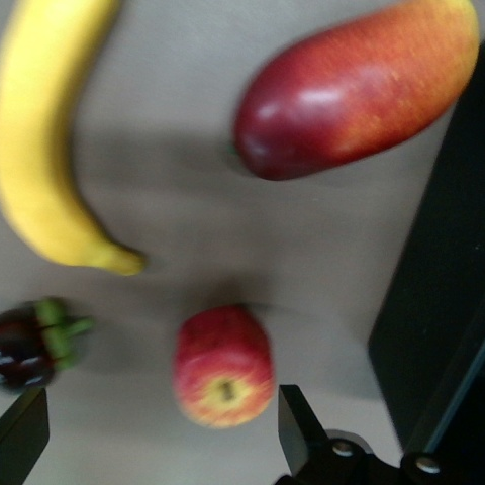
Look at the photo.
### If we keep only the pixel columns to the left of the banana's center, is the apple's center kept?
no

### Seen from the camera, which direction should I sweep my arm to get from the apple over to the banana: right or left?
left

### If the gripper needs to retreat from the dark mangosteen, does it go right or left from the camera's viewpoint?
right

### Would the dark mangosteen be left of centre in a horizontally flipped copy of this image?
no

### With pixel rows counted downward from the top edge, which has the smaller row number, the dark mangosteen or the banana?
the banana

